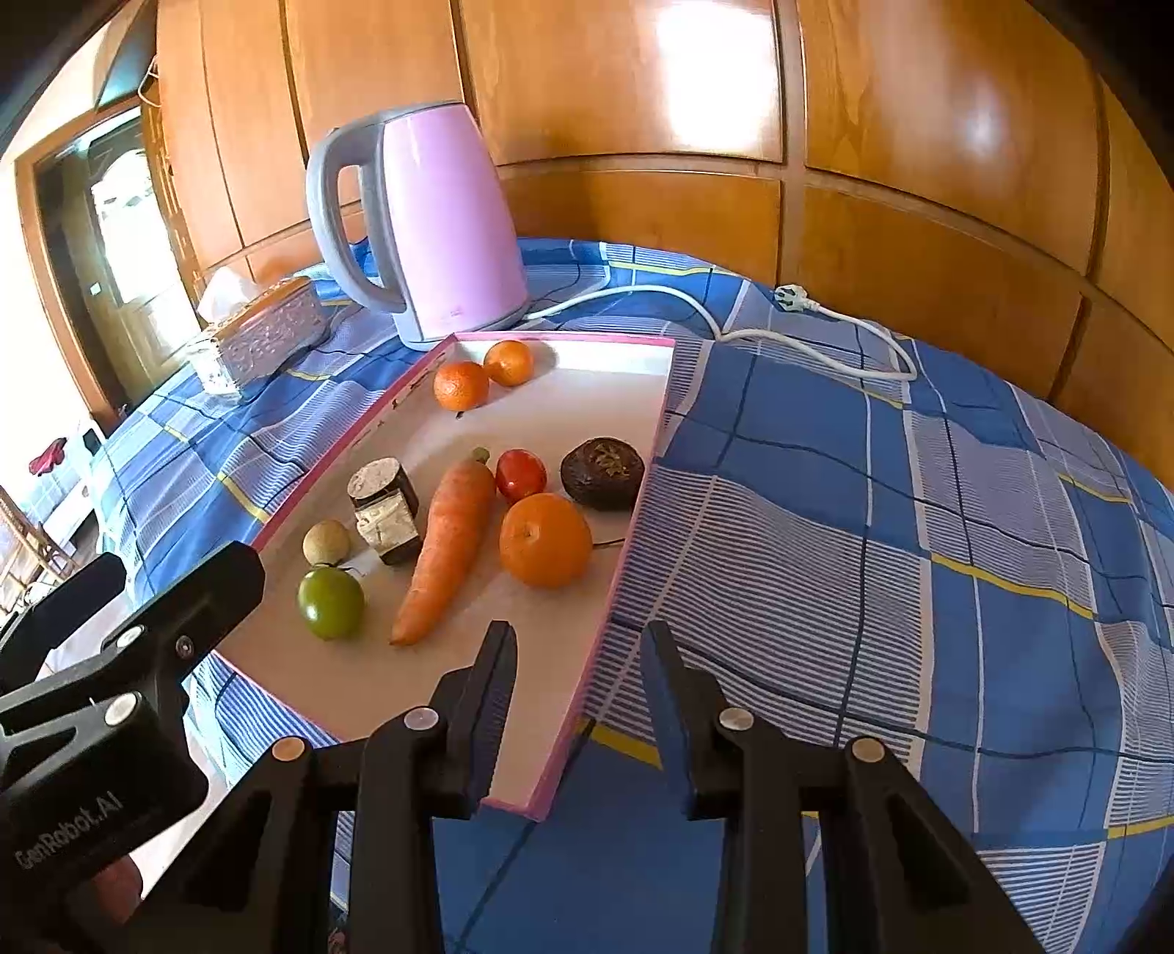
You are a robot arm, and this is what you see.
[request] How far apart are the dark round fruit at x=601, y=475 and the cloth at x=931, y=564 in real space, point to point?
a. 9.4 centimetres b. 19.2 centimetres
[reply] b.
[request] gripper aperture needed for the dark round fruit at x=601, y=475?
a. 4.2 centimetres b. 2.9 centimetres
[reply] a.
[request] What depth does the camera see the dark round fruit at x=601, y=475 at?
a. 4.6 centimetres b. 21.7 centimetres c. 10.0 centimetres d. 2.1 centimetres
[reply] b.
[request] Which has the larger depth value, the red tomato or the pink electric kettle?
a. the red tomato b. the pink electric kettle
[reply] b.
